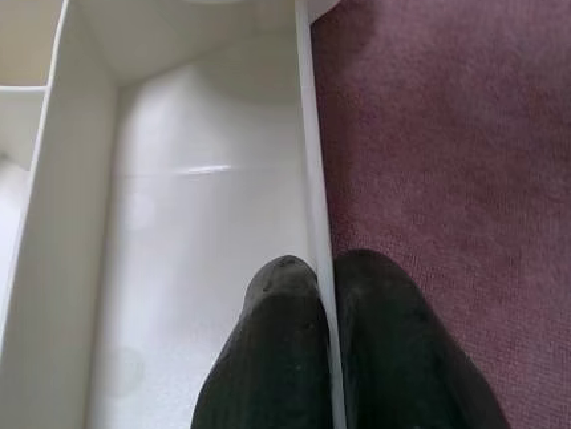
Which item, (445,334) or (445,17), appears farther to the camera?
(445,17)

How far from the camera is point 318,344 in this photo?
0.069 meters

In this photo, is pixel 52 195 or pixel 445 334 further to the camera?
pixel 52 195

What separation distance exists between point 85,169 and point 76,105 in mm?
18

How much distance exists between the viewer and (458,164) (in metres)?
0.155

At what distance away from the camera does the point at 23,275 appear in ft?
0.369

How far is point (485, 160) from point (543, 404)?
2.68 inches

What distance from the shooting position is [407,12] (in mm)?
192

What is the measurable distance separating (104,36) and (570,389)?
159 millimetres

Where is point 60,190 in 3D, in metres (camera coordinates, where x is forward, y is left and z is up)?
(0.137, 0.057, 0.006)

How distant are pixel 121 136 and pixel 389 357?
0.131 metres

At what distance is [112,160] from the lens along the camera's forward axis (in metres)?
0.167

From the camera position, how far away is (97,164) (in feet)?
0.518

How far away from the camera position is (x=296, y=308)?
0.240 feet

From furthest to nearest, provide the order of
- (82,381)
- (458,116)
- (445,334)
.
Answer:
1. (458,116)
2. (82,381)
3. (445,334)

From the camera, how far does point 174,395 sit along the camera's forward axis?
0.126 meters

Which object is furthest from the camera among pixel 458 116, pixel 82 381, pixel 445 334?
pixel 458 116

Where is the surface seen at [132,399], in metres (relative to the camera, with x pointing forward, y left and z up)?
(0.128, 0.037, -0.044)

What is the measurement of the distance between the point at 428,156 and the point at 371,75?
38 mm

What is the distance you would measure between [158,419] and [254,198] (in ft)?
0.207

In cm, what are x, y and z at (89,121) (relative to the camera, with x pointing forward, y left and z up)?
(15.8, 5.7, 2.7)

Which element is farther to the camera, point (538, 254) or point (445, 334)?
point (538, 254)

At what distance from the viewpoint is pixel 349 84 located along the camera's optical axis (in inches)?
7.02
